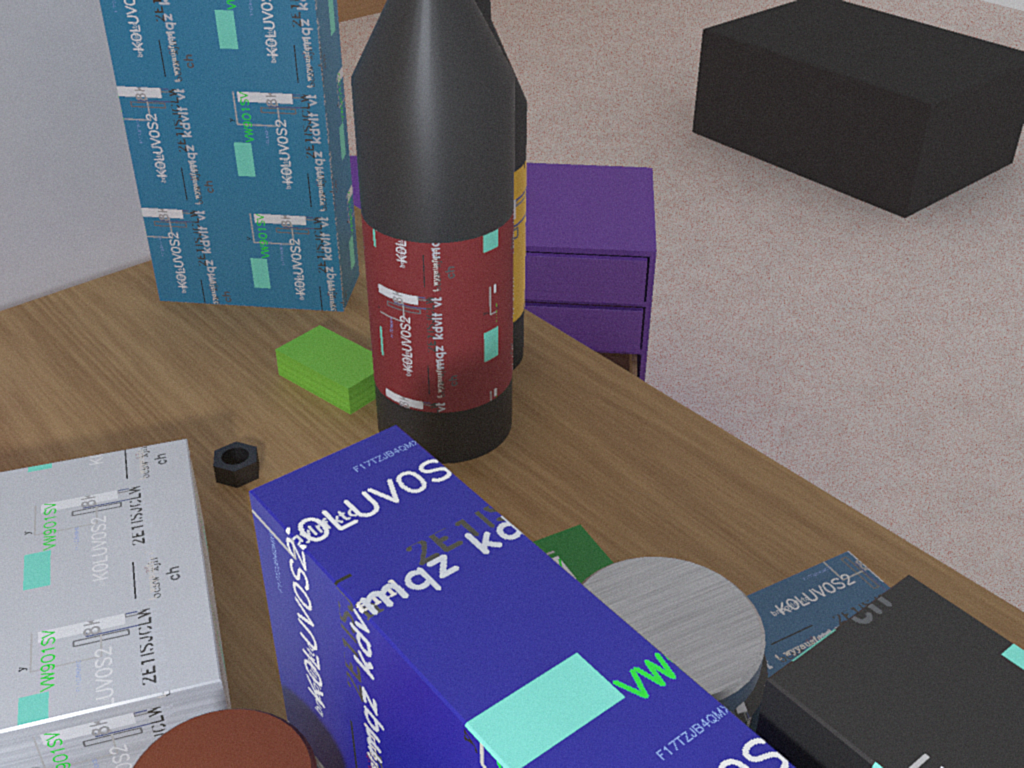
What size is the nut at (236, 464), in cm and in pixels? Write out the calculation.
Real span ≈ 2.7 cm
Endpoints: (213, 464), (258, 464)
Span in the image = 258 − 213 = 45 px
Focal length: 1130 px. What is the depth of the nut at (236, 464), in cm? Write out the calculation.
Depth = focal length × real span ÷ span in the image = 1130 × 2.7 ÷ 45 = 67.8 cm
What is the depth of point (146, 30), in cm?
74.1
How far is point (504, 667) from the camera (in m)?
0.326
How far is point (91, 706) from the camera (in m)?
0.476
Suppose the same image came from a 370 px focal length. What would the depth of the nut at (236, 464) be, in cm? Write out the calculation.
Depth = focal length × real span ÷ span in the image = 370 × 2.7 ÷ 45 = 22.2 cm
